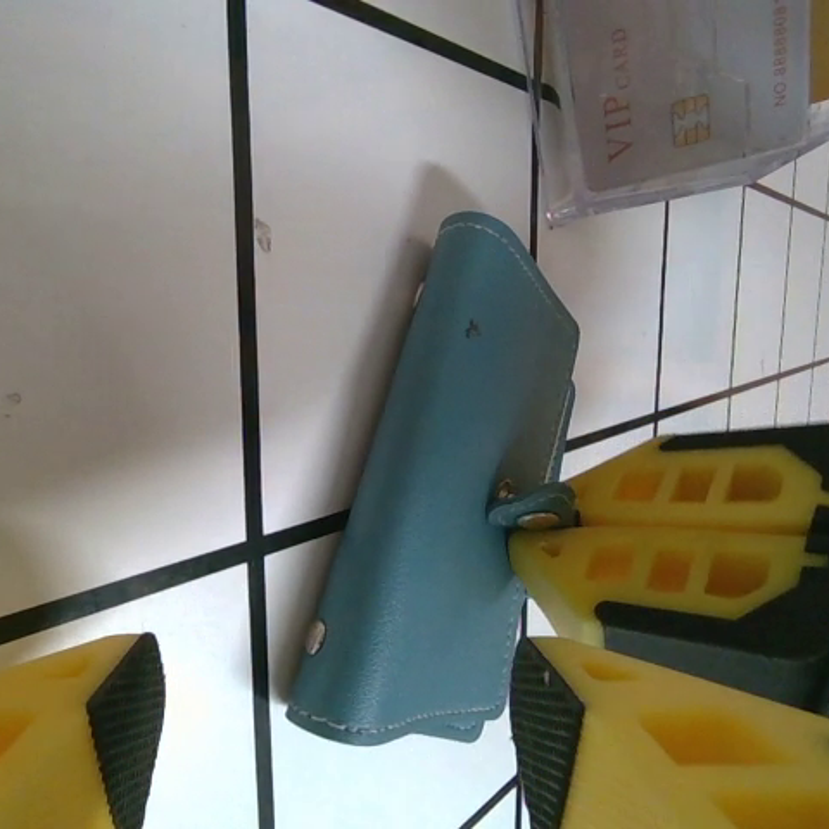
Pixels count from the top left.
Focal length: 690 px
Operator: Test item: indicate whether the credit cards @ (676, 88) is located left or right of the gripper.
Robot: right
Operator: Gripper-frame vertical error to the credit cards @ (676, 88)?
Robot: up 71 millimetres
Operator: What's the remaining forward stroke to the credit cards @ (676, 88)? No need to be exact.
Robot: 119 millimetres
